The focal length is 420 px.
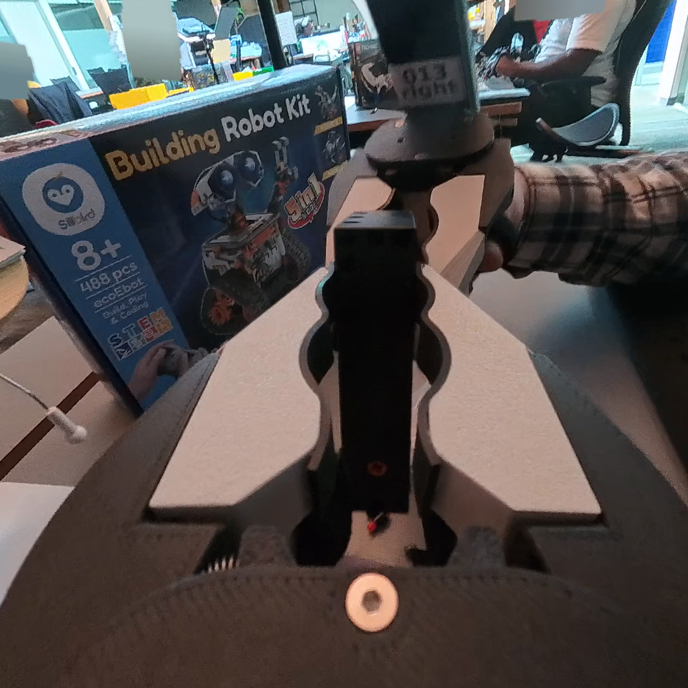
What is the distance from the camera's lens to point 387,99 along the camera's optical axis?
1671mm

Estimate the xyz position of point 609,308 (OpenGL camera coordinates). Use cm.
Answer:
(25.5, 3.7, -37.4)

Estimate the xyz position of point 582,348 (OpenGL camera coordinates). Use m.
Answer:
(0.207, -0.002, -0.342)

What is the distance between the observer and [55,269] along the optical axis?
29.1 centimetres

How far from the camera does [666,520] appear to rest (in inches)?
2.37

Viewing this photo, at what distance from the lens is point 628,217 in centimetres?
28.9

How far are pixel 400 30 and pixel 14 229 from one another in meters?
0.253

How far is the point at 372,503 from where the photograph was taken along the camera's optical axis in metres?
0.152

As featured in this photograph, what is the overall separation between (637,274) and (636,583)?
356mm

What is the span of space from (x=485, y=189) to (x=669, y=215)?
20.7cm

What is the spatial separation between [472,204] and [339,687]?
0.182m

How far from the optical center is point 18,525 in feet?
1.063

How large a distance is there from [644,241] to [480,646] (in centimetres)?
35.2

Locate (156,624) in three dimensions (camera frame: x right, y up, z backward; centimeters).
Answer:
(-2.1, -3.1, -5.2)

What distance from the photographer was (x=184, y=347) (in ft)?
1.285

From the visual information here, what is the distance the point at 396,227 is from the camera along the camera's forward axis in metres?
0.117

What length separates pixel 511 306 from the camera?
1.336 ft

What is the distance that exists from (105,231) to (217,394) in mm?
274
